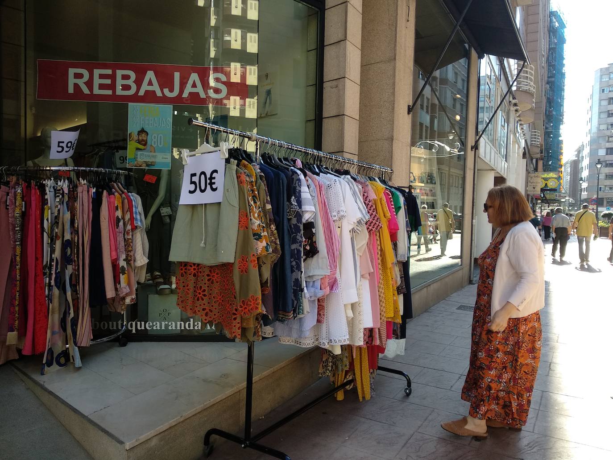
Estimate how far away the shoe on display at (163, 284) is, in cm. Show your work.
Edge pixels: (159, 271), (159, 295)
Real size ≈ 24.5 cm
Size in pixels = 295 - 271 = 24 px
Focal length ≈ 420 px
Depth = focal length · real size / size in pixels = 420 · 24.5 / 24 = 428.8 cm
